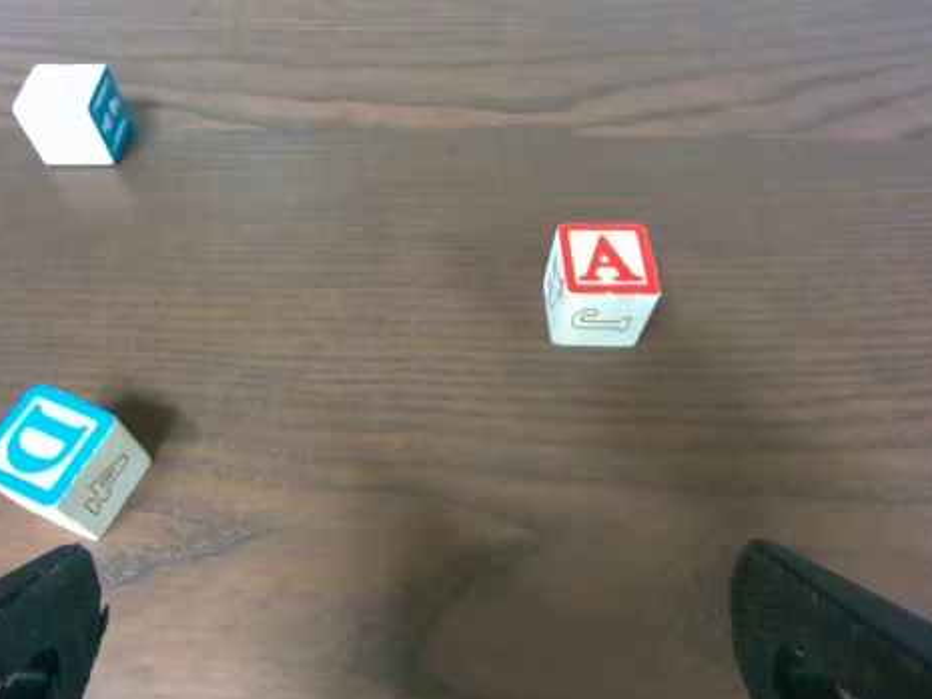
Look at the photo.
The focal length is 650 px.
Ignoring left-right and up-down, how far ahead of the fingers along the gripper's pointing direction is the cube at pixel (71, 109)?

Still 0.197 meters.

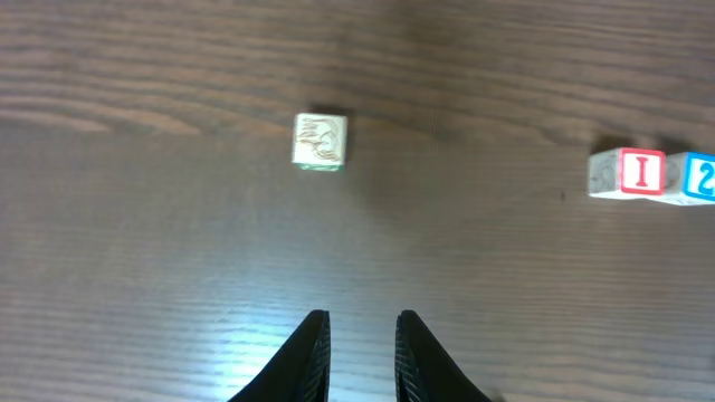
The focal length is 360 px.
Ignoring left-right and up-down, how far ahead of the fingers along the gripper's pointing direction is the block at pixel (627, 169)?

Still 0.145 meters.

